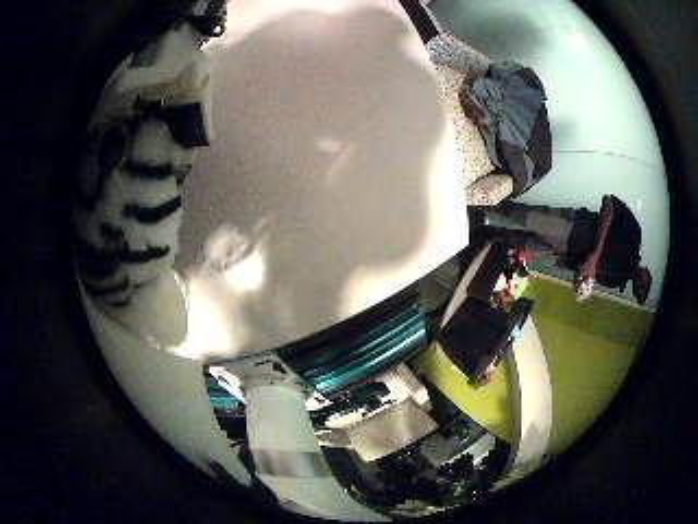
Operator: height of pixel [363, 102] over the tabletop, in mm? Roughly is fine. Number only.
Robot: 0
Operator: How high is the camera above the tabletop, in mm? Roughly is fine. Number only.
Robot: 137
